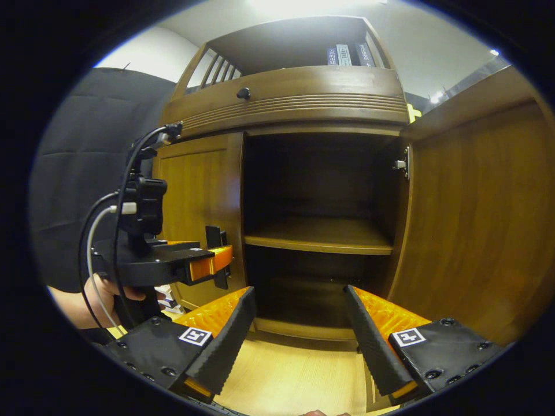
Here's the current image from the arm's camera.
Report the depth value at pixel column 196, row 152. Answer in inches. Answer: 13.3 inches.
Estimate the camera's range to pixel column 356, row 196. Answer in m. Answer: 0.555 meters.
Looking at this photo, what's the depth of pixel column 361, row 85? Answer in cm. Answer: 22.2 centimeters.
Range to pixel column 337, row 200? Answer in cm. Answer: 57.5 centimeters.
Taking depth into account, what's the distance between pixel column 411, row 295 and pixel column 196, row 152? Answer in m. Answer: 0.456 meters.
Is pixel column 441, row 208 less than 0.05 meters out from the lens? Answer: Nope.
